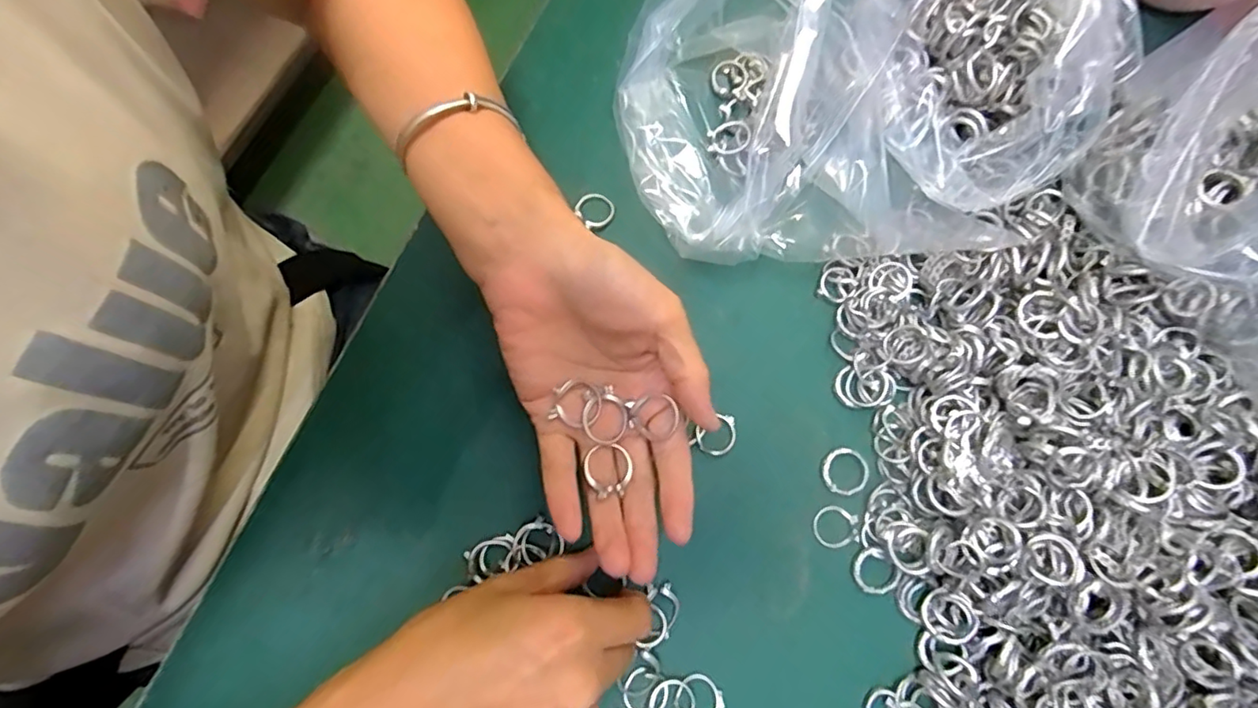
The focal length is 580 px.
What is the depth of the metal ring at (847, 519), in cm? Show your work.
Opposite edges: (812, 527), (857, 527)
Real size: about 2.4 cm
Size in the image = 857 - 812 = 45 px
Depth = focal length * real size / size in the image = 580 * 2.4 / 45 = 30.9 cm
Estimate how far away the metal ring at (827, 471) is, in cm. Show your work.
Opposite edges: (845, 447), (845, 496)
Real size: about 2.6 cm
Size in the image = 496 - 447 = 49 px
Depth = focal length * real size / size in the image = 580 * 2.6 / 49 = 30.8 cm
